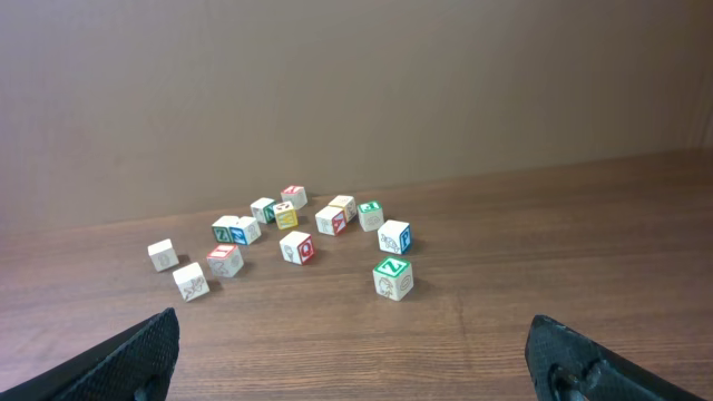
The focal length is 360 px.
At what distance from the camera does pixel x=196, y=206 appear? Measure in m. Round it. 0.68 m.
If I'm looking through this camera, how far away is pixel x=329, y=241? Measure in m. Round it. 0.50 m.
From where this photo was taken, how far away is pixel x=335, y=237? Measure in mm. 511 mm.
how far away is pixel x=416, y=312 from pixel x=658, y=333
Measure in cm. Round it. 20 cm.
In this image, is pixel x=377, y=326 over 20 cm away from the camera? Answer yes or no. Yes.
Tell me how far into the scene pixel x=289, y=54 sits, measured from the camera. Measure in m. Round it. 0.55 m.
